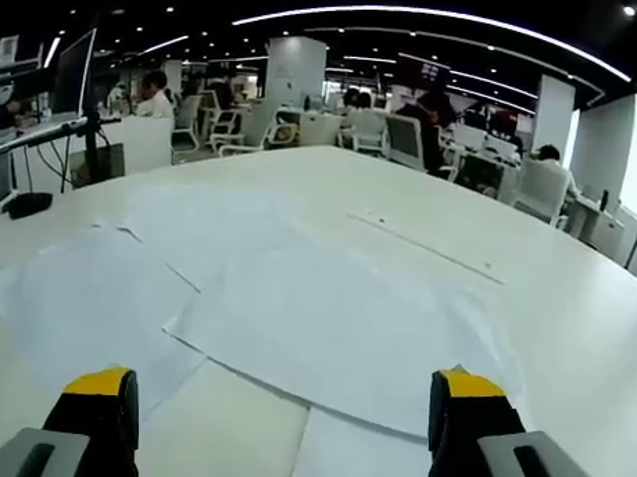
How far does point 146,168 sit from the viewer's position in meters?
1.904

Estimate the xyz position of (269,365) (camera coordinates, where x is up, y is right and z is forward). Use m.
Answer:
(-0.097, -0.035, 0.206)

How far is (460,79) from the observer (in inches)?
184.17

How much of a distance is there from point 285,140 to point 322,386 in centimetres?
353.5

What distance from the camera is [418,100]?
6.408ft

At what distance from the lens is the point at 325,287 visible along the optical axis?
0.308 metres

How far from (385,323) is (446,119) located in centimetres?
215.1

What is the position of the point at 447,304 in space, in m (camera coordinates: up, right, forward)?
(-0.075, 0.151, 0.310)

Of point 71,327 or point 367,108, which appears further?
point 367,108

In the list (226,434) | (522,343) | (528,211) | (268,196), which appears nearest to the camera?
(226,434)

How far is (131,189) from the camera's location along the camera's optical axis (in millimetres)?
491

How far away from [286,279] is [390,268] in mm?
137

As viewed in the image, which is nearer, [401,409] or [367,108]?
[401,409]

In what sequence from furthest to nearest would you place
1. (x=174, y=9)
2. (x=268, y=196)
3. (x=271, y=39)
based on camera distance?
(x=271, y=39), (x=174, y=9), (x=268, y=196)

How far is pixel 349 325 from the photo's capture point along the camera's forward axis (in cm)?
26.1

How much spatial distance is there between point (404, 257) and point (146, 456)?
0.371m

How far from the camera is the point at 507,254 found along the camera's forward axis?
1.536 ft

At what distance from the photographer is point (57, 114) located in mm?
568

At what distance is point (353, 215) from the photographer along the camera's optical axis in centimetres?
50.4

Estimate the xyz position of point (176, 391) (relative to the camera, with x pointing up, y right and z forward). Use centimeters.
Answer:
(-10.9, -9.6, 16.7)

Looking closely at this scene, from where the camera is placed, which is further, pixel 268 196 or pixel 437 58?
pixel 437 58

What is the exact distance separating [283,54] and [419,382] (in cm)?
552.7

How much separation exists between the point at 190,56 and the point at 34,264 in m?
5.946
